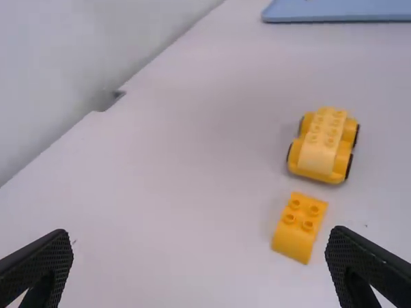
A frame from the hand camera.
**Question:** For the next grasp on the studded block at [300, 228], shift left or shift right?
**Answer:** right

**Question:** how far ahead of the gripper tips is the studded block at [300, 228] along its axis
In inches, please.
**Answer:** ~4.0 inches

